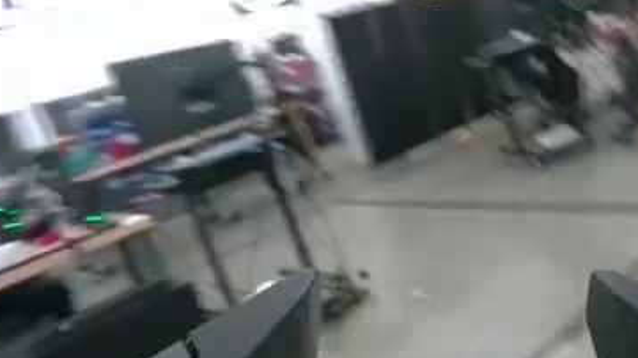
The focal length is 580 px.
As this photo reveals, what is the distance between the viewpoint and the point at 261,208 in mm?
4356

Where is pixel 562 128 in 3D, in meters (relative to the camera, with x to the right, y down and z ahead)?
(1.816, -0.380, 4.082)

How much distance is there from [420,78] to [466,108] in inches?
19.48

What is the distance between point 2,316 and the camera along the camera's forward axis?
2.275 metres

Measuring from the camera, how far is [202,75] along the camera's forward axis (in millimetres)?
2208

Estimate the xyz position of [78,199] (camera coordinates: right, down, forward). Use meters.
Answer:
(-0.904, 0.080, 2.339)

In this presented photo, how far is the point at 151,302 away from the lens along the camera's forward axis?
2.198 metres

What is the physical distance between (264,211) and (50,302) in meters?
2.134

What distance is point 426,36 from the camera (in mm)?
4717

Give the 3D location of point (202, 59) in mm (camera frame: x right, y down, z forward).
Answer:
(-417, -439, 2206)

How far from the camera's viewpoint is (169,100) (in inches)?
84.74

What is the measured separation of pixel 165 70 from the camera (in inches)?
84.54

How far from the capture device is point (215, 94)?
7.322 feet

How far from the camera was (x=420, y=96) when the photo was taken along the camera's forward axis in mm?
4819
